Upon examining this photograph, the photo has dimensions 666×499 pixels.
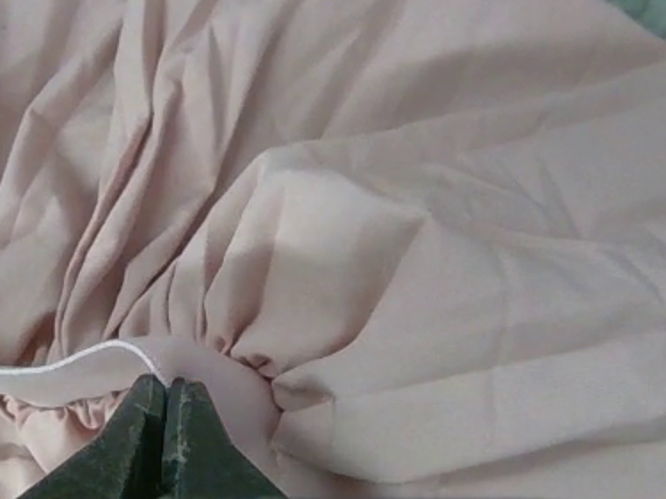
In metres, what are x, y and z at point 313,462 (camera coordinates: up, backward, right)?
(-0.053, -0.191, -0.005)

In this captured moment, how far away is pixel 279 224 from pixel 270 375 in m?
0.040

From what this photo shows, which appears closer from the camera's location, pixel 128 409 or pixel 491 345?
pixel 128 409

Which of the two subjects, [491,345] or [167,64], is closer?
[491,345]

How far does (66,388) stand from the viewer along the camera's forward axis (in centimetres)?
19.2

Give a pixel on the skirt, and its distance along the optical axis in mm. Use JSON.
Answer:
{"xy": [434, 237], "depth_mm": 191}

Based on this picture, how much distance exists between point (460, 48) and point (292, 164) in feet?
0.188

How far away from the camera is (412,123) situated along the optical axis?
225 mm

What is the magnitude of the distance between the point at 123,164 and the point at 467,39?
0.105 m

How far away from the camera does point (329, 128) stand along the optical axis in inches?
9.10

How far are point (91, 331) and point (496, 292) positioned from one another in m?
0.120

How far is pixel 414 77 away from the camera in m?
0.226

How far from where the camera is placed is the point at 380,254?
0.647ft

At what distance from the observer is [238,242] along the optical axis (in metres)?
0.210

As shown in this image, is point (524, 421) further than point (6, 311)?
No

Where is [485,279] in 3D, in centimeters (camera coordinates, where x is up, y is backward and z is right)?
(-0.7, -18.7, 3.4)

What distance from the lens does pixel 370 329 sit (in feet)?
0.626

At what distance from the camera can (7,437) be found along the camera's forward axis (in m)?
0.236
